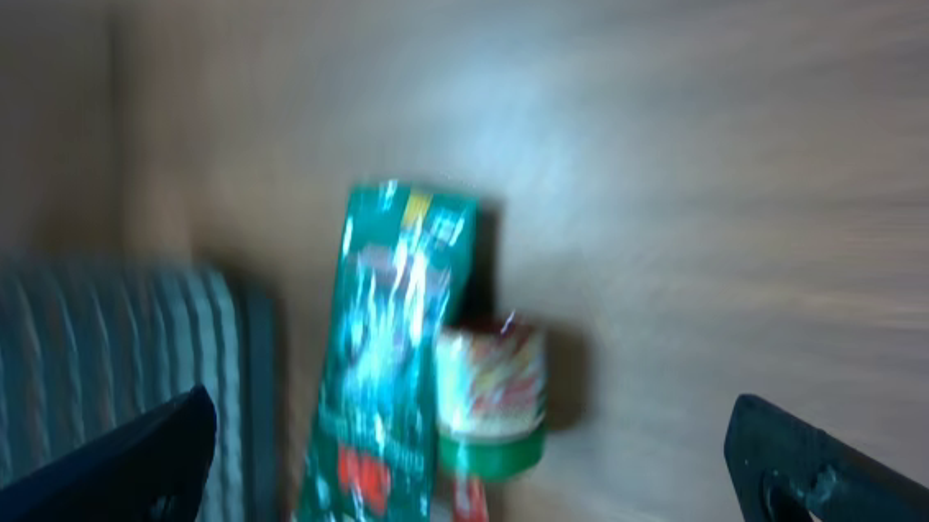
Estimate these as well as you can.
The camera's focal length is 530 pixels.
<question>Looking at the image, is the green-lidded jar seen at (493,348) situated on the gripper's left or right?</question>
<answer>right</answer>
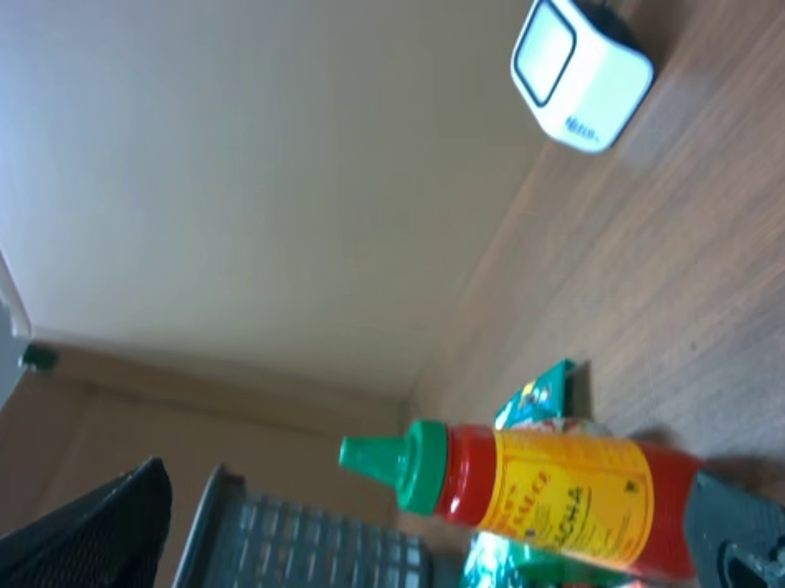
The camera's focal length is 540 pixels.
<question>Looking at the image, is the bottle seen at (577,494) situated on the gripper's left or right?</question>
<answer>right</answer>
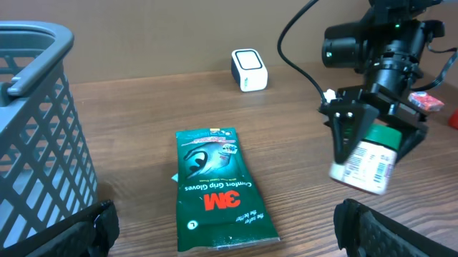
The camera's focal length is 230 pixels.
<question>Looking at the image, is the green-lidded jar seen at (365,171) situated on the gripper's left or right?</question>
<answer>right</answer>
